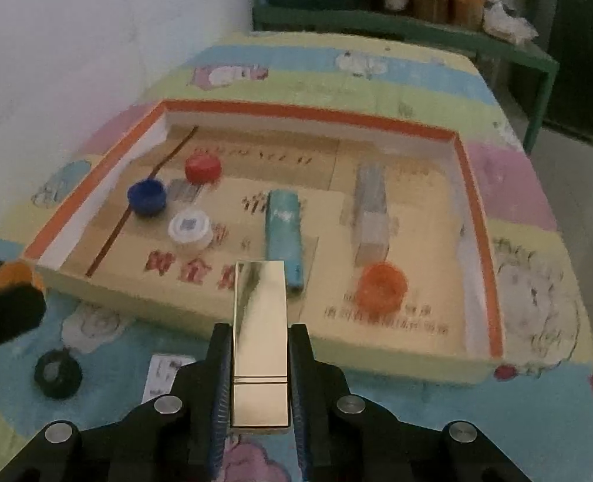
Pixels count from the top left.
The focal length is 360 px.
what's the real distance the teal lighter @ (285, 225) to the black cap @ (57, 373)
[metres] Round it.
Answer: 0.17 m.
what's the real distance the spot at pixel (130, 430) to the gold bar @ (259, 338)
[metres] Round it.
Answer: 0.05 m.
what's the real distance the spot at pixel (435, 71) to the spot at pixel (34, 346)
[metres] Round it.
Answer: 0.62 m.
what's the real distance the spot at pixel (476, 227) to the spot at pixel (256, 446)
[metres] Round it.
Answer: 0.20 m.
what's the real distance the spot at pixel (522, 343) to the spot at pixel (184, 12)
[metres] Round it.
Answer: 0.64 m.
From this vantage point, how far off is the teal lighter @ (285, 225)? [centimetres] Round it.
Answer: 24 cm.
